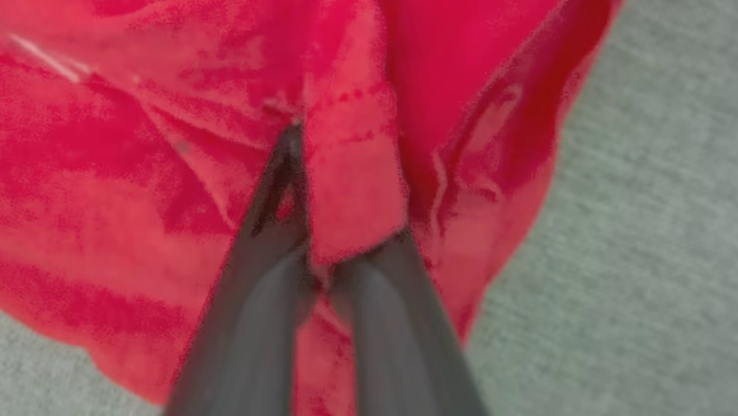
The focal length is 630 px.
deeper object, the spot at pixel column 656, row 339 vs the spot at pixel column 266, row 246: the spot at pixel column 656, row 339
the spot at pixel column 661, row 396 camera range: 12.0 cm
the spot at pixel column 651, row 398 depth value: 12.0 cm
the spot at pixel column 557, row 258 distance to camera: 11.3 cm
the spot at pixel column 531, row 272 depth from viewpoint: 11.5 cm
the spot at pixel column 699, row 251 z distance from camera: 11.1 cm
